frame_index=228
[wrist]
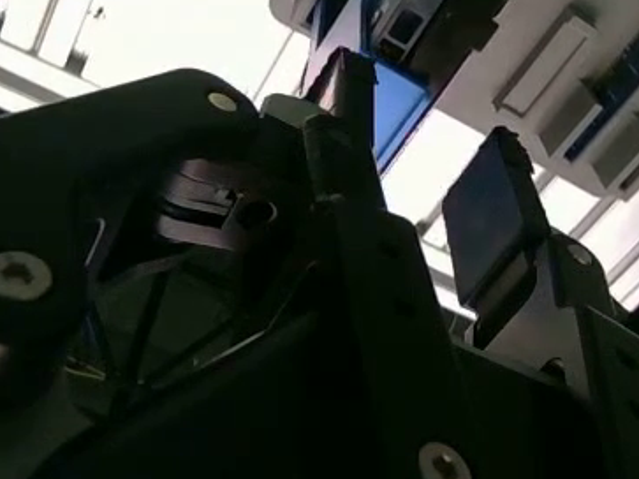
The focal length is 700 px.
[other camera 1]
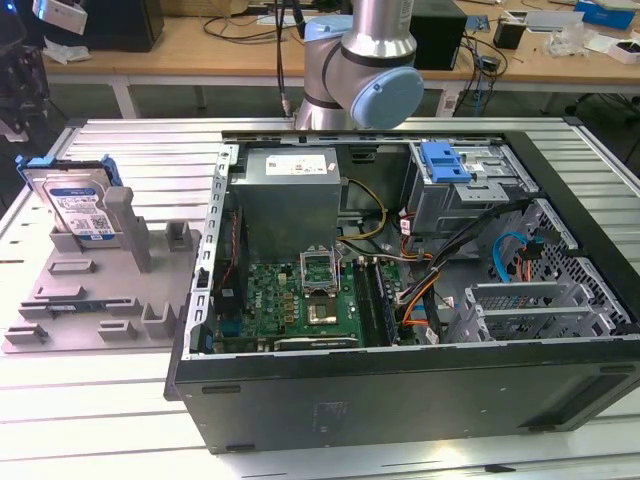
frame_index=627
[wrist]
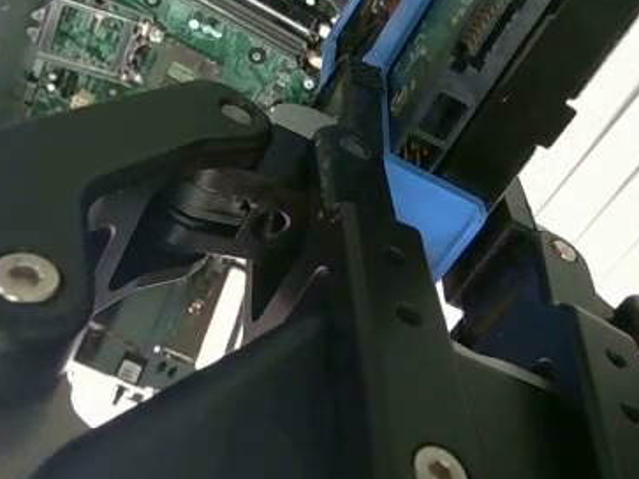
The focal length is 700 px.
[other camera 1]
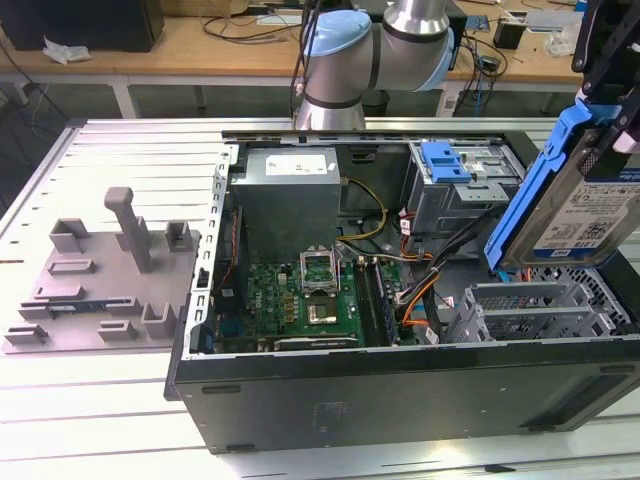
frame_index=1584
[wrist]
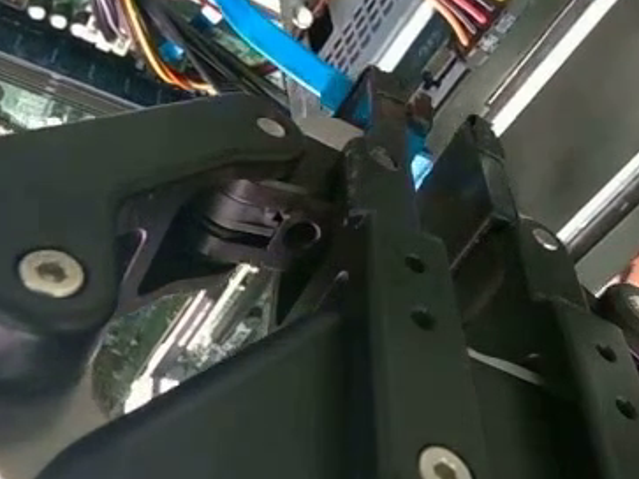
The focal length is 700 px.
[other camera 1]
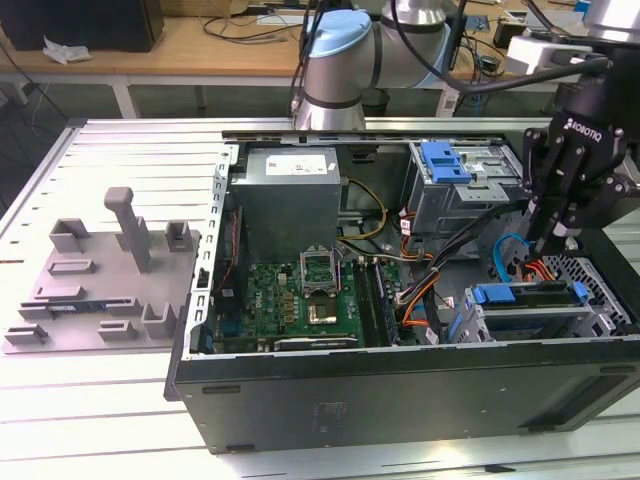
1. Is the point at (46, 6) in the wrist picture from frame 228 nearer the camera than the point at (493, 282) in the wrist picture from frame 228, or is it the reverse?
The point at (493, 282) in the wrist picture from frame 228
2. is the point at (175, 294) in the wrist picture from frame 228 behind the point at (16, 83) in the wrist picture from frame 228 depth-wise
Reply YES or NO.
YES
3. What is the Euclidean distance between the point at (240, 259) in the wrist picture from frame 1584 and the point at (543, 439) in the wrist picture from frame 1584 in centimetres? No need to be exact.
Approximately 5 centimeters
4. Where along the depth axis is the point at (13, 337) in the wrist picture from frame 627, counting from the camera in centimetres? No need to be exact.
Approximately 7 centimeters
